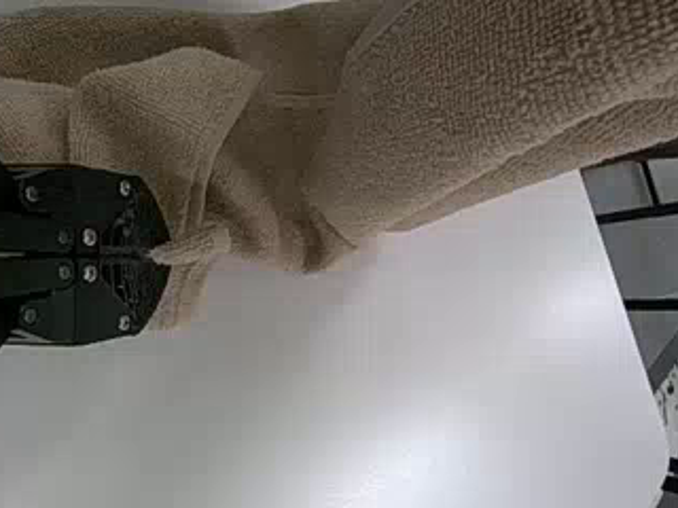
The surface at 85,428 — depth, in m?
0.235 m
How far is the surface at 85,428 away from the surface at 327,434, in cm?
15.0 cm
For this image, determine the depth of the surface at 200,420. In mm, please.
268 mm
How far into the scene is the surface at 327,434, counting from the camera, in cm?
31.3 cm
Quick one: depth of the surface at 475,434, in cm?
38.7 cm
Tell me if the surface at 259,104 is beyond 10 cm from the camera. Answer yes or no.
yes
